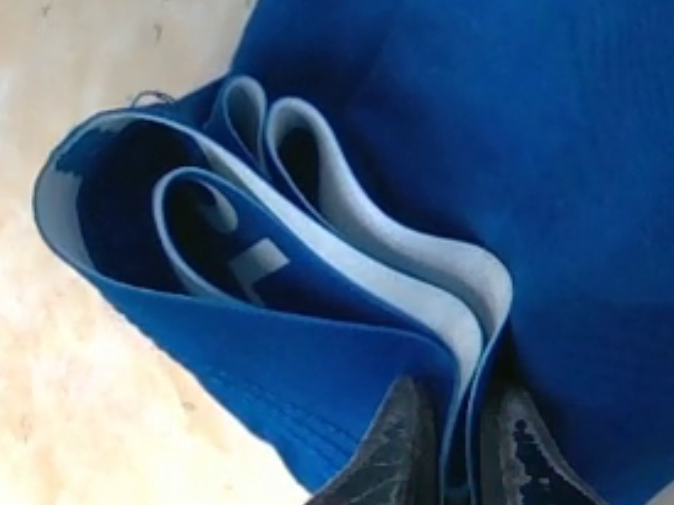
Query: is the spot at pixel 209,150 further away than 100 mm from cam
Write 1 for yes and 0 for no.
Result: 1
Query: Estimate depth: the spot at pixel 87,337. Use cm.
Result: Approximately 21.6 cm.
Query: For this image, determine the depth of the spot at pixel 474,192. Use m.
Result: 0.150 m, roughly.
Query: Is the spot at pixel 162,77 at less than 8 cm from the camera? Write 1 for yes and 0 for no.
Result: 0
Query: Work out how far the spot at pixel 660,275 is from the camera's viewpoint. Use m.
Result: Close to 0.132 m.
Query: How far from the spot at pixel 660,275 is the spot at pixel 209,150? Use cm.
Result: Roughly 6.2 cm.
